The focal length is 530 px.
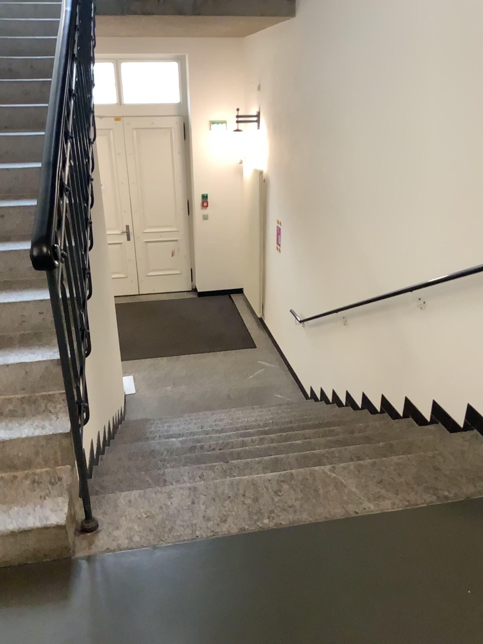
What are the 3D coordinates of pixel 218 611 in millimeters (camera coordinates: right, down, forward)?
(-66, 900, 1620)

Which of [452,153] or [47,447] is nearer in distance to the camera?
[47,447]

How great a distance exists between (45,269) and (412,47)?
2.46 m

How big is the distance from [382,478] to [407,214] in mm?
1700

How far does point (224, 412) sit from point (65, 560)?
2614 millimetres

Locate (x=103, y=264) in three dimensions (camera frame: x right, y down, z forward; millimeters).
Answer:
(-1070, -396, 4156)

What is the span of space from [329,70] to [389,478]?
334 cm

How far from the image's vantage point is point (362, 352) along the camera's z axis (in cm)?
409

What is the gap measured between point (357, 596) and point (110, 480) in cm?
117

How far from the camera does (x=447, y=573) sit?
1.74m

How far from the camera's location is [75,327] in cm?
162

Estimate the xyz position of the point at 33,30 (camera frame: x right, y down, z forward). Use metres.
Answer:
(-1.57, -2.16, 4.04)

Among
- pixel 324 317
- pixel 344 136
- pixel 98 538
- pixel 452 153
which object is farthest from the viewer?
pixel 324 317

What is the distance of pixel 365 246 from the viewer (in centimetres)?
385

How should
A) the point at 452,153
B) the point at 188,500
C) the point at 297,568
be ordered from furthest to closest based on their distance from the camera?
the point at 452,153 > the point at 188,500 > the point at 297,568

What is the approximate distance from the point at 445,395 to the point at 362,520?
4.17 ft

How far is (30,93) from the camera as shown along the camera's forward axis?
365 centimetres

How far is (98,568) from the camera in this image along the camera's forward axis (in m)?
1.76

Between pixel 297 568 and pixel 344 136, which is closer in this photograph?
pixel 297 568

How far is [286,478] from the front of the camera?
85.7 inches

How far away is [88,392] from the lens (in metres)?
3.45

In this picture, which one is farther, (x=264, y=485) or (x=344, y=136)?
(x=344, y=136)

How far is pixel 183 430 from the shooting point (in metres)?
3.71
